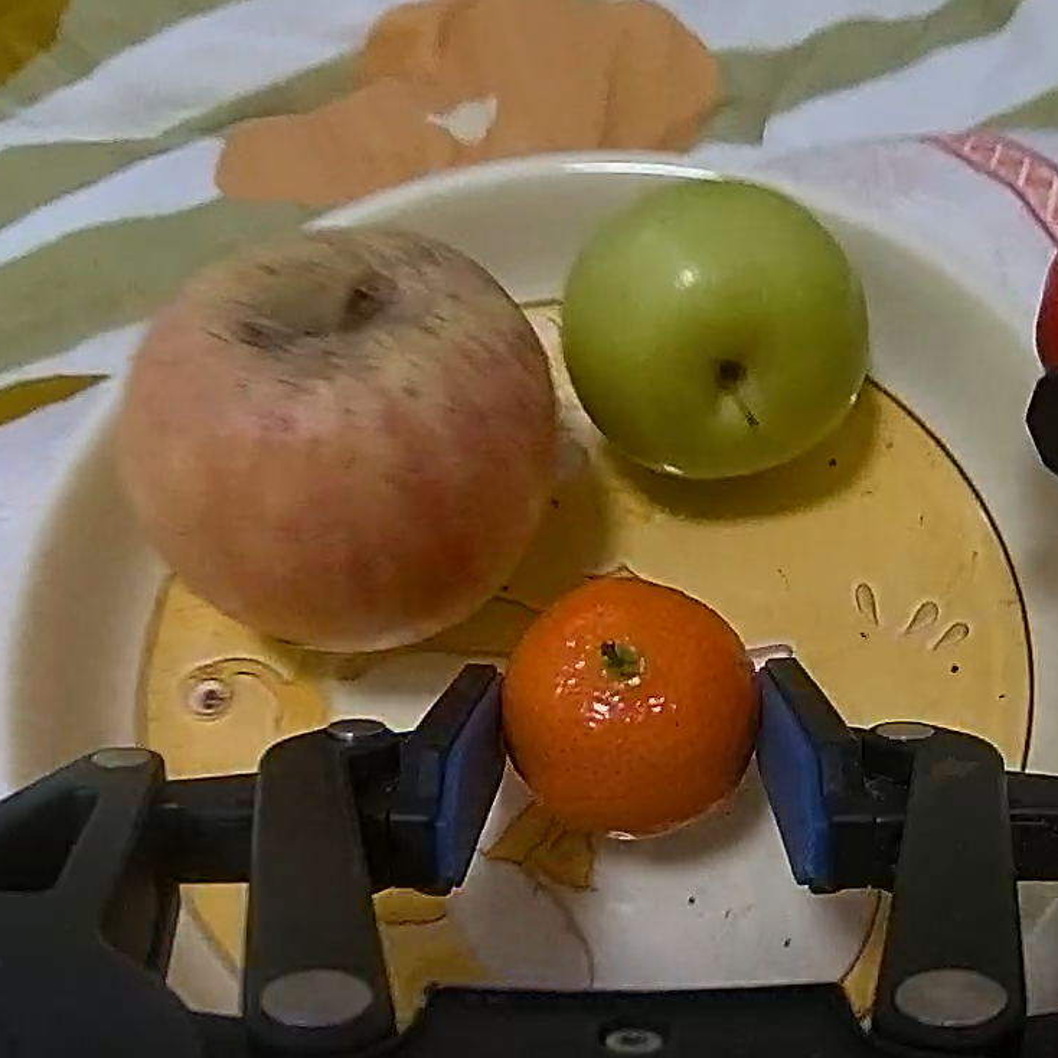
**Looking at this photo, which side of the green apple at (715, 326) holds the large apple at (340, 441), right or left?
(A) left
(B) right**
A

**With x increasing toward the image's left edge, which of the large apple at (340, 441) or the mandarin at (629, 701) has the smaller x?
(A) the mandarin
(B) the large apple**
A

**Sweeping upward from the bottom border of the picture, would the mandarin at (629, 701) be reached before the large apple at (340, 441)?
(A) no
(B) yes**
B

